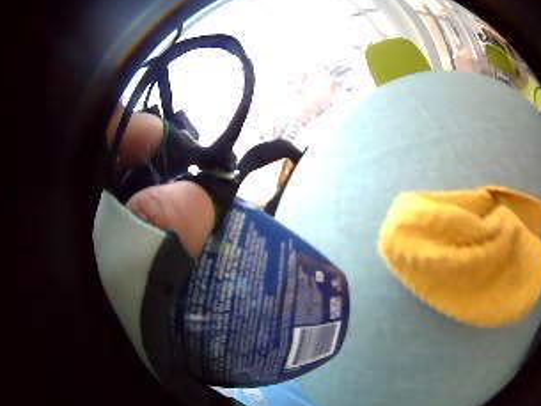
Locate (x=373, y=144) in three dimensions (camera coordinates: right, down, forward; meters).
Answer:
(0.180, -0.112, 0.204)

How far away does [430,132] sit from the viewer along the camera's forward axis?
0.334 feet

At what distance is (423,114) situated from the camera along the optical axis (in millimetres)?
113

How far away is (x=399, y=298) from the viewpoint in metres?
0.10

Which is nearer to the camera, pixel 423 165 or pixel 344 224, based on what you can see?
pixel 423 165

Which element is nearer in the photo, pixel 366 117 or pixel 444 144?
pixel 444 144

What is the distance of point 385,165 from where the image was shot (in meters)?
0.17

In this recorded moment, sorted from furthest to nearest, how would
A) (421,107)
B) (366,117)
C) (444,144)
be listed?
1. (366,117)
2. (421,107)
3. (444,144)

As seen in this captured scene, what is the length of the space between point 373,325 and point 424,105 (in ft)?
1.23

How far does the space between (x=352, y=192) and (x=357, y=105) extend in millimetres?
263

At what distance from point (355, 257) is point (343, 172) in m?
0.17

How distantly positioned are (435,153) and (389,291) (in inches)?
7.97

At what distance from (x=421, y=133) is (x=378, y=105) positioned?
0.15 metres

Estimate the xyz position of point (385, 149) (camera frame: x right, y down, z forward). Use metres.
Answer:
(0.185, -0.093, 0.177)

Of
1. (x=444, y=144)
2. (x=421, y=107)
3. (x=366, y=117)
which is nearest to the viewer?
(x=444, y=144)

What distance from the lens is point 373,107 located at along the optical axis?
0.23m

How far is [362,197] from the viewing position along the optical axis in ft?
0.65

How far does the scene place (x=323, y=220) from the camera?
0.858 ft

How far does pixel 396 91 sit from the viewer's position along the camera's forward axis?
0.17m

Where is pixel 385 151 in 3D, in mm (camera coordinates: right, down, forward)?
(183, -89, 176)

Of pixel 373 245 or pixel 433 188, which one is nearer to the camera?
pixel 433 188

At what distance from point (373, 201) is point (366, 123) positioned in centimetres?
18.9

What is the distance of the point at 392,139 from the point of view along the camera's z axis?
0.546ft
